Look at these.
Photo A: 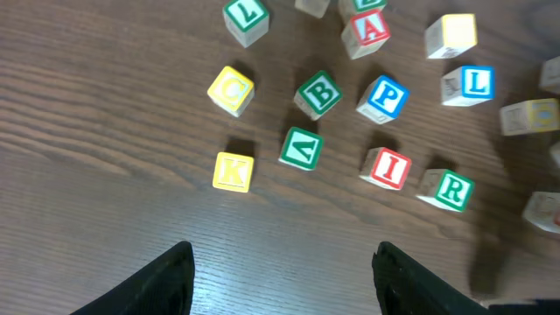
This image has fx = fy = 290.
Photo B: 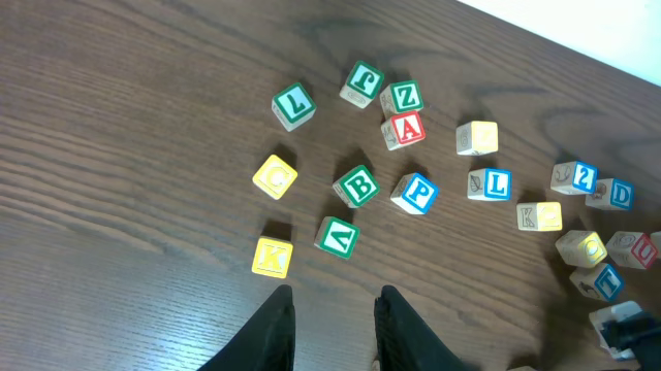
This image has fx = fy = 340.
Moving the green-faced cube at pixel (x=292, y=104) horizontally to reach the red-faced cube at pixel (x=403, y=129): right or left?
right

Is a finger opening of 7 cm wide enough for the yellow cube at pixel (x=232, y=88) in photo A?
yes

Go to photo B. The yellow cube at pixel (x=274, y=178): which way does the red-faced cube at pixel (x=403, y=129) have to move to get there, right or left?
left

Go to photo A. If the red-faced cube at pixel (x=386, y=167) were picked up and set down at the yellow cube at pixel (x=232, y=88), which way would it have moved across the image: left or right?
left

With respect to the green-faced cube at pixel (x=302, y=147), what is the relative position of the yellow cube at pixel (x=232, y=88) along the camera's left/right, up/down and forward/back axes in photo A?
left by 5.9 cm, up by 5.0 cm and back by 0.2 cm

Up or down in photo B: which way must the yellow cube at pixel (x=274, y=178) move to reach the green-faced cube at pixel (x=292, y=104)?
up

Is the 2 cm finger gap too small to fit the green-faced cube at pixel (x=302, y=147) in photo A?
yes

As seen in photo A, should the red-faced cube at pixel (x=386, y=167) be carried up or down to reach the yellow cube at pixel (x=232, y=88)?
up

